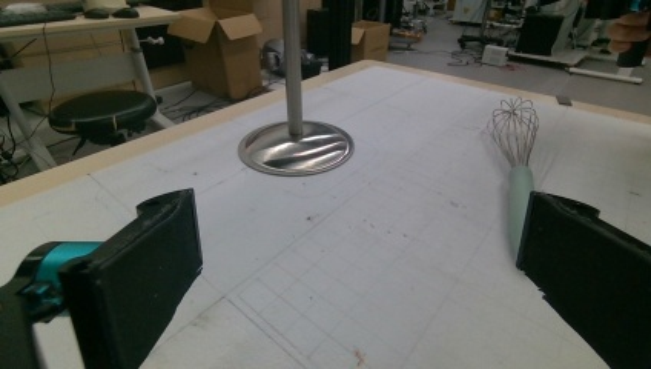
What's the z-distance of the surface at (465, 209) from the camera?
About 33.8 centimeters.
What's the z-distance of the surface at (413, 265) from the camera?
About 27.5 centimeters.
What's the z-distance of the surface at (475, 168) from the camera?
About 40.9 centimeters.
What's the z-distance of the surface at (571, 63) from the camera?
About 305.7 centimeters.
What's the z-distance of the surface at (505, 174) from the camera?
About 39.7 centimeters.
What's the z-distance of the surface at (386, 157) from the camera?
About 42.7 centimeters.
